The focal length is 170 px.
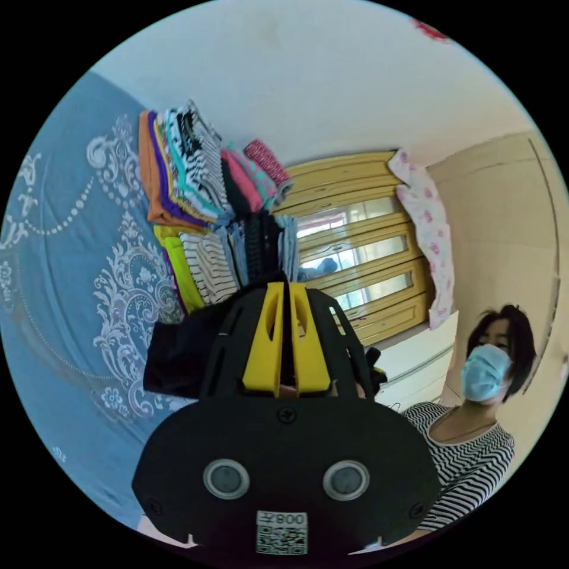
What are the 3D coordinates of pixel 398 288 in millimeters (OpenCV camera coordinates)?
(1450, -1, 1908)

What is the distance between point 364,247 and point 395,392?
2504 mm

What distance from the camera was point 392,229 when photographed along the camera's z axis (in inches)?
67.99

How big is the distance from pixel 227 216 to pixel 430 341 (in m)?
3.19

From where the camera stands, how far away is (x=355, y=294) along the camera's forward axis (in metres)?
1.95

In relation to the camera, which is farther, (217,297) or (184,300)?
(217,297)

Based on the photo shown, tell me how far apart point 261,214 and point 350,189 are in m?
1.21

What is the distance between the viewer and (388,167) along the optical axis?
1.45m

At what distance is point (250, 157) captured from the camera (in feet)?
3.35

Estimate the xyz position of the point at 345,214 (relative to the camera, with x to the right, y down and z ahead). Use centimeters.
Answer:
(67.4, -85.1, 175.3)

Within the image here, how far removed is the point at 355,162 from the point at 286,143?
0.85 meters

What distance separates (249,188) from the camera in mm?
1014

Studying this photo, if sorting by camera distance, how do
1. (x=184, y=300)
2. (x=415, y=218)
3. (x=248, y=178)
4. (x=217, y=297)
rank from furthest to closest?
(x=415, y=218)
(x=248, y=178)
(x=217, y=297)
(x=184, y=300)

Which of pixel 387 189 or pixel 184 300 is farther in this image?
pixel 387 189

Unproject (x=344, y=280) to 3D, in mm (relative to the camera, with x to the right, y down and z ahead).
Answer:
(681, -100, 1921)

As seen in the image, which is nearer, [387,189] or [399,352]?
[387,189]

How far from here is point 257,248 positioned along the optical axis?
3.659ft

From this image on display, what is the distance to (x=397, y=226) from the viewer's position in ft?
5.61

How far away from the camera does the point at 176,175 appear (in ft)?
1.47

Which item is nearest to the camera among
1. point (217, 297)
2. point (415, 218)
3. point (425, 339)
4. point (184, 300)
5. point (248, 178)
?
point (184, 300)

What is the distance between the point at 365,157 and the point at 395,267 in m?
1.39

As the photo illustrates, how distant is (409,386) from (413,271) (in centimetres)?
204.4

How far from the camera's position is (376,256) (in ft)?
6.04
